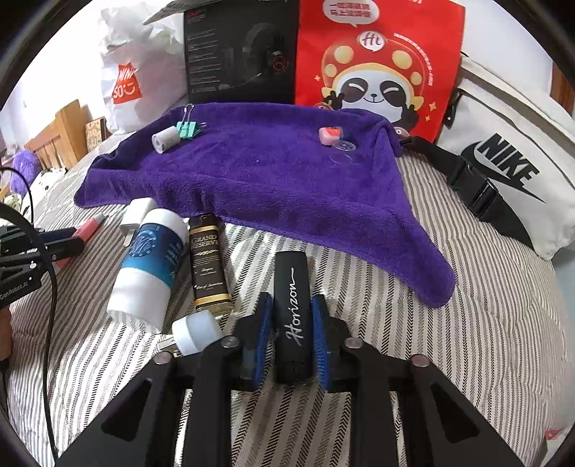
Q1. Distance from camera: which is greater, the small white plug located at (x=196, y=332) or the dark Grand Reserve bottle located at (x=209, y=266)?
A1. The dark Grand Reserve bottle

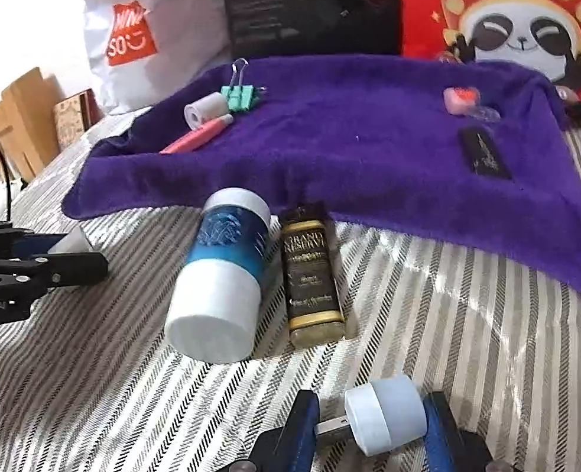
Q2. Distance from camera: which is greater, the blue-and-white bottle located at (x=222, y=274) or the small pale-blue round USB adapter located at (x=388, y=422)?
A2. The blue-and-white bottle

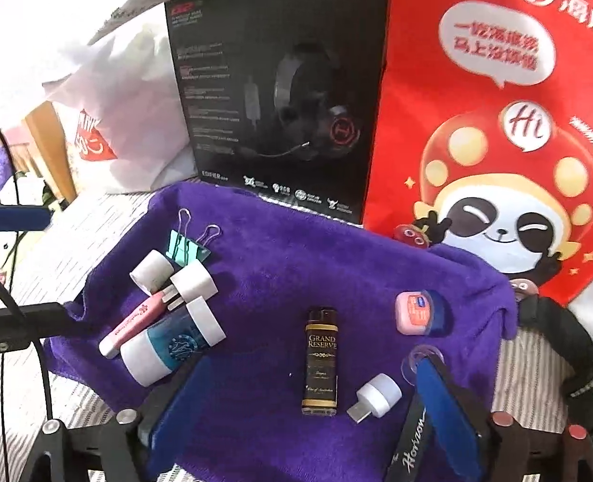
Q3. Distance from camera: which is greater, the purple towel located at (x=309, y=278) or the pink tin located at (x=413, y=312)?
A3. The purple towel

